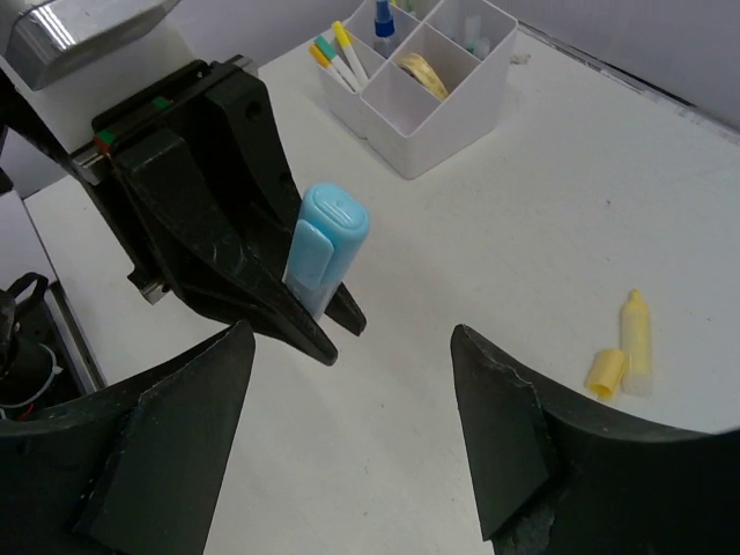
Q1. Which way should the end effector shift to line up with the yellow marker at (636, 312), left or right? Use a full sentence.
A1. Relative to the end effector, the yellow marker at (636, 312) falls on the right.

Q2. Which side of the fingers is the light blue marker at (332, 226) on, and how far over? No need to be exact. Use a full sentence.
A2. Measured sideways from the fingers, the position of the light blue marker at (332, 226) is 6 mm to the left.

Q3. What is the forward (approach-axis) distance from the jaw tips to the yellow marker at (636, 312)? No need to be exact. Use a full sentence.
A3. Ignoring sideways offset, the yellow marker at (636, 312) is ahead of the fingertips along the tool axis by 161 mm.

